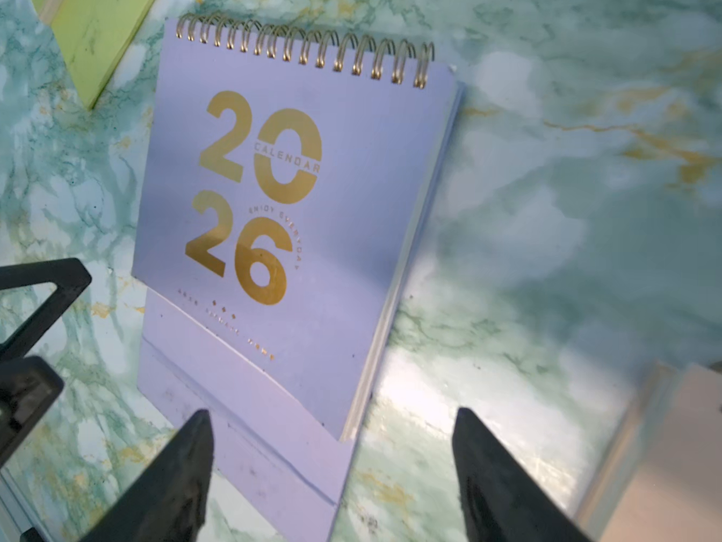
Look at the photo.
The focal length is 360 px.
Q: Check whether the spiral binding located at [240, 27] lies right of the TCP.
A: no
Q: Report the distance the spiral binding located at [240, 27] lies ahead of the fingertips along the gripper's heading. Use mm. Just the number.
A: 133
